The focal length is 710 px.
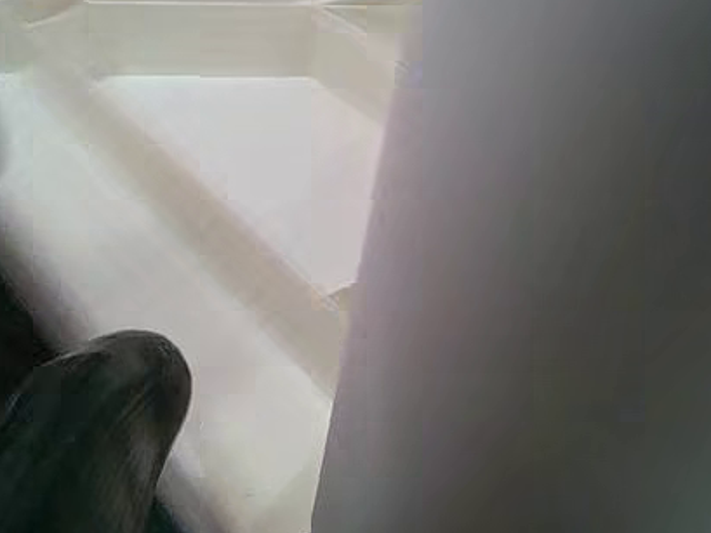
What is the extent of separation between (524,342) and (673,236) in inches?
0.56

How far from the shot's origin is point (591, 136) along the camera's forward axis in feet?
0.163

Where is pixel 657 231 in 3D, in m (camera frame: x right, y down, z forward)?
(0.021, -0.002, 0.051)

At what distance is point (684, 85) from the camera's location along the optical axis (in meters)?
0.046

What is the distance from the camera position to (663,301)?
54 mm

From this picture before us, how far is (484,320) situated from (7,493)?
43 mm

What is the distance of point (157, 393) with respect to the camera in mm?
80

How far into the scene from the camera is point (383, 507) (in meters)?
0.066

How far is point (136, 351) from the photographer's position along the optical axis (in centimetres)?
8.5

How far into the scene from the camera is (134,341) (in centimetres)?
8.8

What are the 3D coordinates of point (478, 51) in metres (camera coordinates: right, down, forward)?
(0.009, -0.016, 0.054)

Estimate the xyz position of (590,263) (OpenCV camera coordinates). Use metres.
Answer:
(0.017, 0.000, 0.054)

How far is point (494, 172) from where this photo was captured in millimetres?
55

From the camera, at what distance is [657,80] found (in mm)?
47
